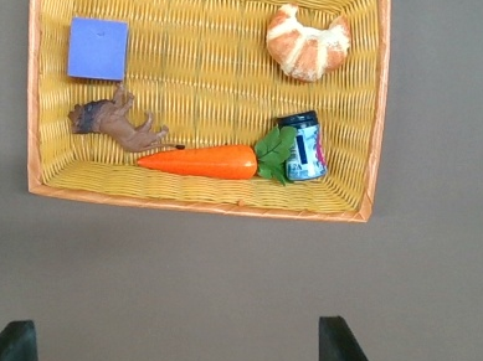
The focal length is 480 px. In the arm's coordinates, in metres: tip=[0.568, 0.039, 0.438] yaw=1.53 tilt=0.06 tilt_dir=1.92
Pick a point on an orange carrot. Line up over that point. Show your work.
Orange carrot: pixel (229, 161)
Where the gripper would land: (180, 168)
Gap right in the picture ≈ 0.057 m
Gap up in the picture ≈ 0.008 m
Picture right, in the arm's axes = (cos(yaw), sin(yaw)) = (cos(1.53), sin(1.53)) = (0.041, 0.999)
Picture up, in the arm's axes = (-sin(yaw), cos(yaw)) = (-0.999, 0.041)
Move = gap right × picture right + gap up × picture up = 0.057 × (0.041, 0.999) + 0.008 × (-0.999, 0.041) = (-0.006, 0.057) m
Goal = tip + move = (0.568, 0.039) + (-0.006, 0.057) = (0.562, 0.096) m
Length of the move = √((-0.006)² + 0.057²) = 0.057 m
Lined up before the move (within 0.02 m)? 0.057 ≥ 0.02, so no
